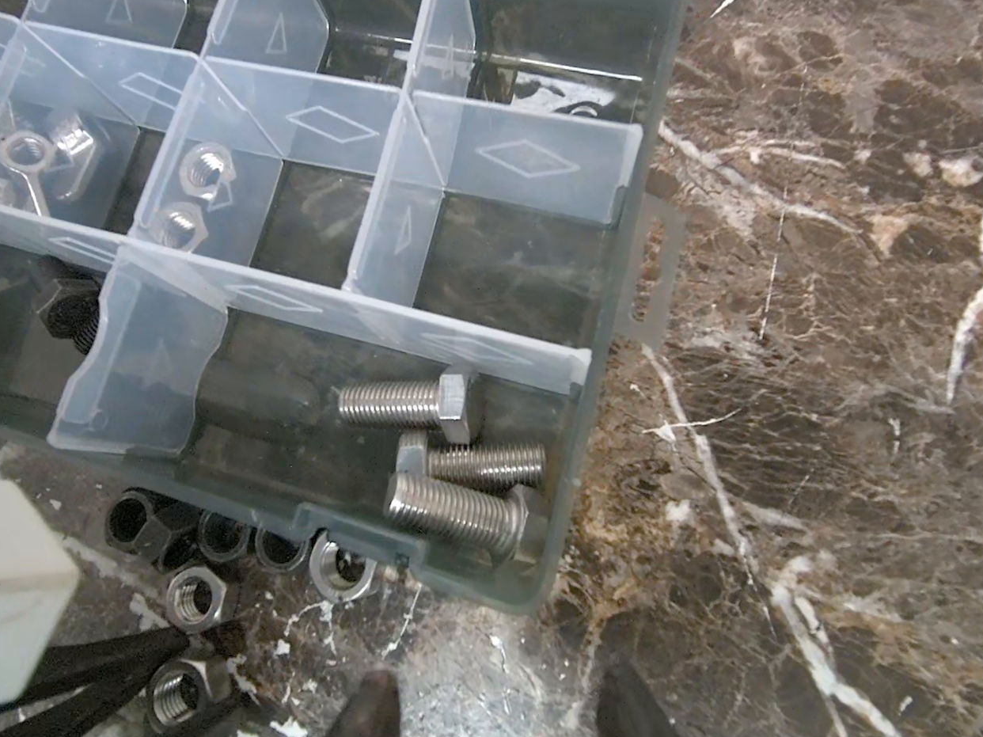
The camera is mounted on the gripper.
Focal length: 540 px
Q1. Moving sideways, through which edge could the nut at (197, 600) leave the frame after the shorter trip: right or left?
A1. Left

Q2. If you read the photo like a line of English text, does the grey organizer box at (244, 108) come before or after the middle?
A2. Before

